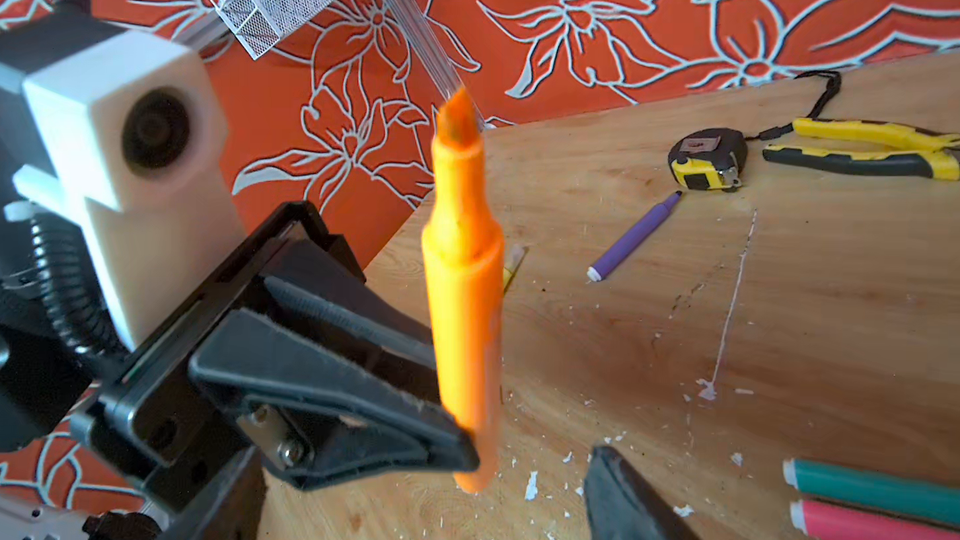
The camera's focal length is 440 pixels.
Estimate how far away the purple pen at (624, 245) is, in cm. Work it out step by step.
Physical size ≈ 12.7 cm
Opposite edges: (590, 279), (681, 191)
Size in the image = √((681 - 590)² + (279 - 191)²) = 127 px
Distance from the camera = focal length × physical size / size in the image = 440 × 12.7 / 127 = 44.0 cm
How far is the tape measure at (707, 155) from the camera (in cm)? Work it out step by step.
Physical size ≈ 6.2 cm
Opposite edges: (705, 189), (709, 128)
Size in the image = √((709 - 705)² + (189 - 128)²) = 61 px
Distance from the camera = focal length × physical size / size in the image = 440 × 6.2 / 61 = 44.7 cm
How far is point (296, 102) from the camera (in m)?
0.757
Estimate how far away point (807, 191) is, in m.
0.371
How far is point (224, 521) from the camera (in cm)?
7.7
